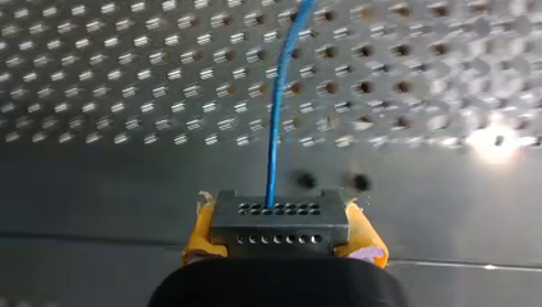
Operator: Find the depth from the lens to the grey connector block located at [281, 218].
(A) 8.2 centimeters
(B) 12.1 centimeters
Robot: B
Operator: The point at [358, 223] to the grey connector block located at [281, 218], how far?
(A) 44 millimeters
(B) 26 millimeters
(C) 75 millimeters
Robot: B
